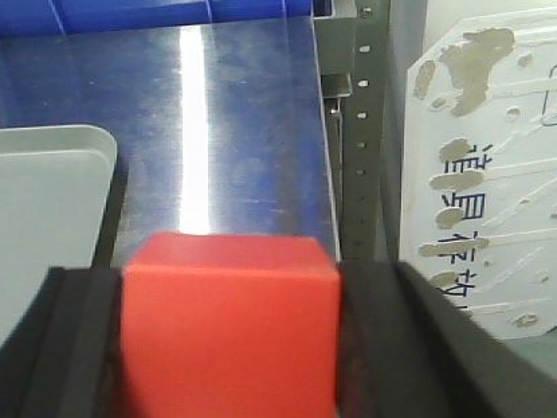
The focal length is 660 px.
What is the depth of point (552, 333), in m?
1.210
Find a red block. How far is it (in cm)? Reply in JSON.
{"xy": [228, 336], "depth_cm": 10.0}
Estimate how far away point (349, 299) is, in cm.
10.3
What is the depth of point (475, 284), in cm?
110.9
